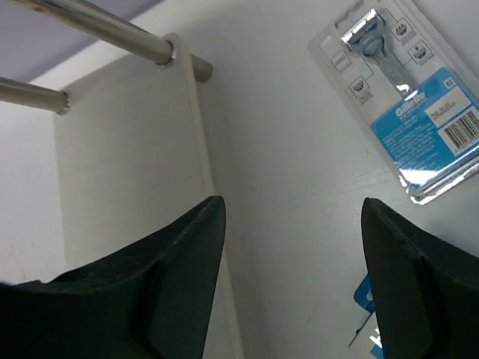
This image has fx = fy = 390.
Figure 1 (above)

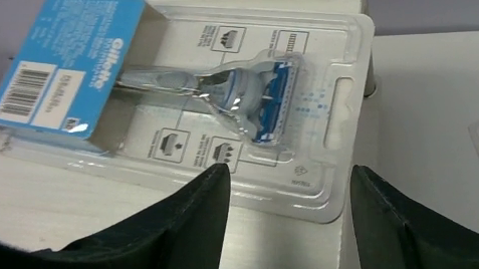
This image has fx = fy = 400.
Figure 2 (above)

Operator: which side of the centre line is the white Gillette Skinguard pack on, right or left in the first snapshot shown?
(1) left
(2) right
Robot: (2)
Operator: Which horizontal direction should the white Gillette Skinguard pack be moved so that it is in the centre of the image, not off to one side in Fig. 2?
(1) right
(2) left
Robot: (1)
